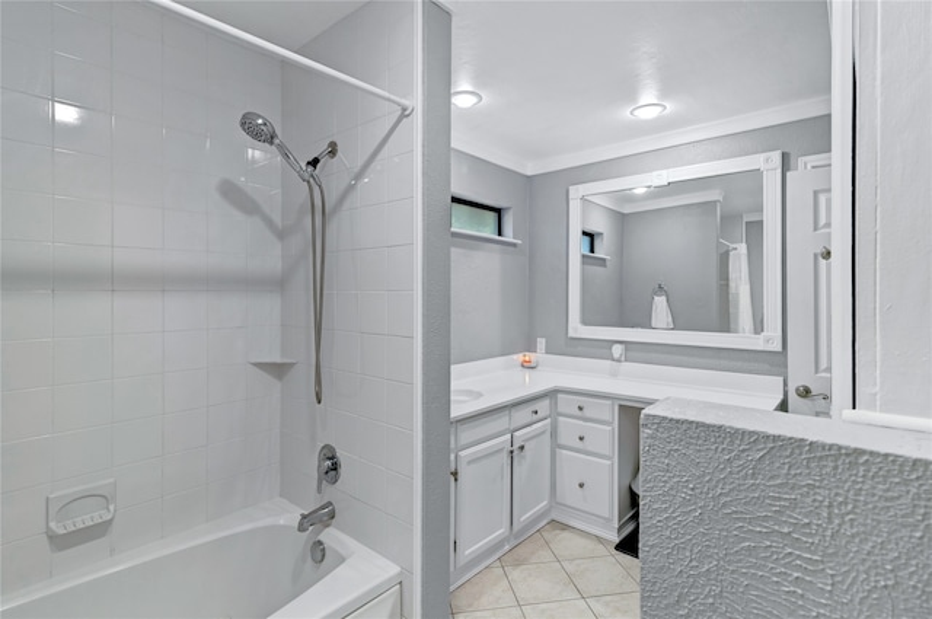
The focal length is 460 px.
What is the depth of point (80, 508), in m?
1.556
